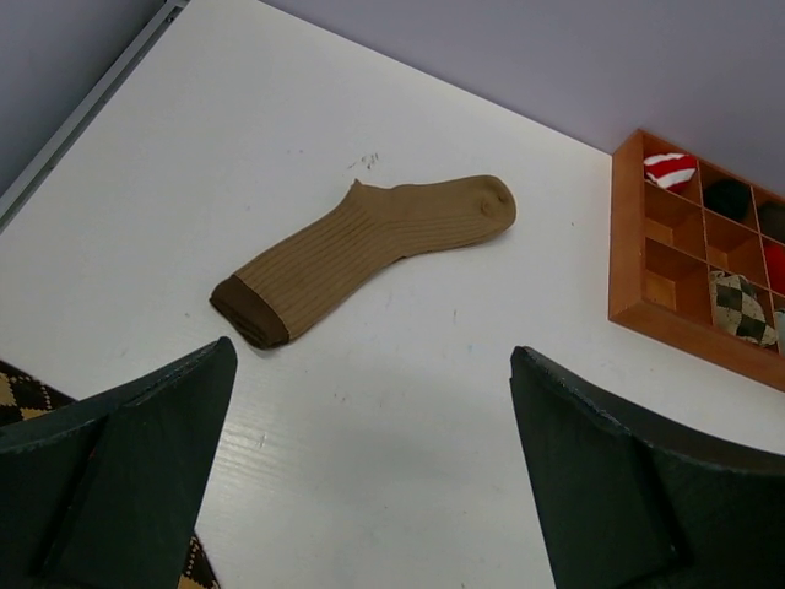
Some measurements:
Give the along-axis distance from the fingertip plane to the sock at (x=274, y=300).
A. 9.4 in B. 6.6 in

B. 6.6 in

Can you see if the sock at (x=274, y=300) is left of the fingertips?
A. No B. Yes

B. Yes

